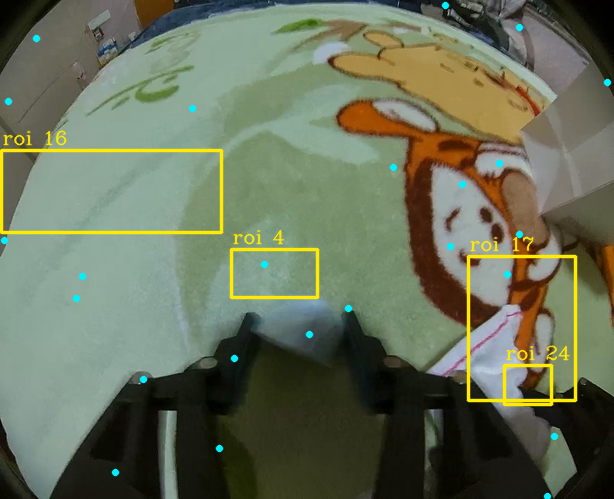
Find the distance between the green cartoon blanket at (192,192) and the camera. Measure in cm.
Approximately 12.7 cm.
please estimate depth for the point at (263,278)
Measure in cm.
Approximately 11.1 cm.
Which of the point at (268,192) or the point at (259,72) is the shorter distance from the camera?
The point at (268,192).
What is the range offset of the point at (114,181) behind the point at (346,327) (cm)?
Approximately 3.1 cm.
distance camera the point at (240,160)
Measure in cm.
Approximately 13.7 cm.
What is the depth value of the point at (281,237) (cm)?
Approximately 11.9 cm.
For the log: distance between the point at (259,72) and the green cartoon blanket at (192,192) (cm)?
Approximately 15.7 cm.
